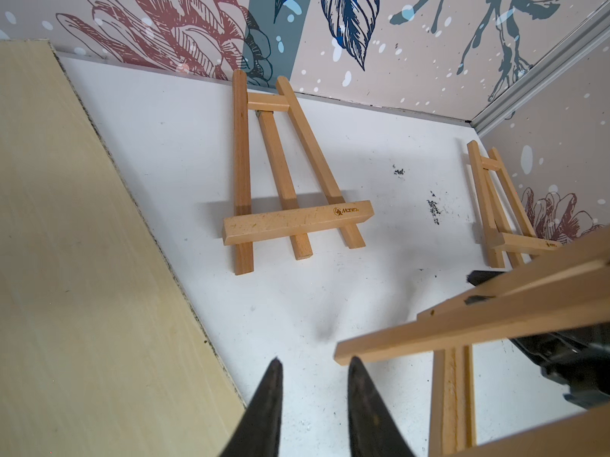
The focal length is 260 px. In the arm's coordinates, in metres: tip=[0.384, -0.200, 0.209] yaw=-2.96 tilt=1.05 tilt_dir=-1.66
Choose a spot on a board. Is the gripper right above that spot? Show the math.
Board: pixel (48, 237)
Where the gripper would land: (232, 376)
Offset right in the image ≈ -0.169 m
Offset up in the image ≈ 0.095 m
Image right, in the arm's axes = (cos(yaw), sin(yaw)) = (cos(-2.96), sin(-2.96)) = (-0.984, -0.181)
Image up, in the arm's axes = (-sin(yaw), cos(yaw)) = (0.181, -0.984)
Move = offset right * image right + offset up * image up = -0.169 * (-0.984, -0.181) + 0.095 * (0.181, -0.984) = (0.183, -0.063) m
New position = tip + move = (0.384, -0.200) + (0.183, -0.063) = (0.567, -0.263) m
Distance to move = sqrt(0.183^2 + (-0.063)^2) = 0.194 m
Lined up (within 0.02 m)? 0.194 >= 0.02, so no
